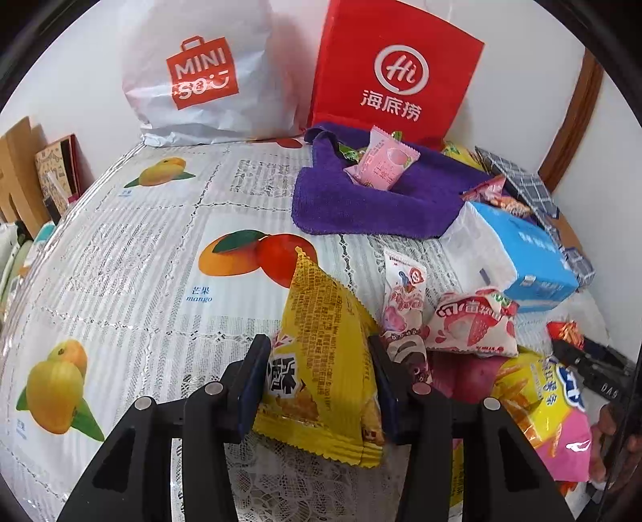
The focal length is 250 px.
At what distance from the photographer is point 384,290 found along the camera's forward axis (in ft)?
0.553

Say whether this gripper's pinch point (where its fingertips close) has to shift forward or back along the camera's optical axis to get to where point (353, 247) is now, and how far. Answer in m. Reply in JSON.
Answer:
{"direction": "forward", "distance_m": 0.060}

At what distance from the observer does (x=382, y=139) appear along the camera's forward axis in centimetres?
20.9

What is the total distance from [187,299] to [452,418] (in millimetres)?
146

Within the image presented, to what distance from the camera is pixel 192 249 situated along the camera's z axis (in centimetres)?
16.0

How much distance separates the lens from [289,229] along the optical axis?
190mm

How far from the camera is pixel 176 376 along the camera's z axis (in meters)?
0.105

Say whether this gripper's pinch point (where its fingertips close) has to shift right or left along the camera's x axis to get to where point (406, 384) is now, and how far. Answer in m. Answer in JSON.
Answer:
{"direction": "right", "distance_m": 0.032}

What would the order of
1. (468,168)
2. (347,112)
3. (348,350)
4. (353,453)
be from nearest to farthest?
(353,453) < (348,350) < (347,112) < (468,168)

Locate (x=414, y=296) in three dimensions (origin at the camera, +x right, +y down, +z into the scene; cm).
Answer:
(5.7, 1.0, 13.6)

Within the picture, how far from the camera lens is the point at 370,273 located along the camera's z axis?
0.176 meters

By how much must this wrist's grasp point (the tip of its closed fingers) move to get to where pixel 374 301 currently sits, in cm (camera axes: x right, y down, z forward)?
(3.8, -2.0, 3.0)

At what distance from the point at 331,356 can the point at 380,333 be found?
0.055 metres

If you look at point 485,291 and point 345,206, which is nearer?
point 485,291

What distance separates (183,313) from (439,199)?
0.310 m

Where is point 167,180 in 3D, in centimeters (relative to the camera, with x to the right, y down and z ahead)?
(-15.8, -10.4, 21.1)

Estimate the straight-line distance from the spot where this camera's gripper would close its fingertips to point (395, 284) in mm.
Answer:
54

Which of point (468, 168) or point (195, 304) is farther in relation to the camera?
point (468, 168)

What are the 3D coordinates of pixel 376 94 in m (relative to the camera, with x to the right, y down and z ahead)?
(0.088, -0.272, 0.283)

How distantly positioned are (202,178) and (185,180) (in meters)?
0.019

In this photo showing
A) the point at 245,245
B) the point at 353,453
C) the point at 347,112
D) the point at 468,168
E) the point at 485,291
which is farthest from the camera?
the point at 468,168

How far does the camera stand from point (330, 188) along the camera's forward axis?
0.179 metres

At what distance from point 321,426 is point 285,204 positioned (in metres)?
0.183

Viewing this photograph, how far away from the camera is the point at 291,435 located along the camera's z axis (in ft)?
0.256

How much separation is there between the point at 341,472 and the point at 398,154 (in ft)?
0.819

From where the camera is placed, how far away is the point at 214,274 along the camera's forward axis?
15.0 centimetres

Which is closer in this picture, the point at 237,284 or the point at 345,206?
the point at 237,284
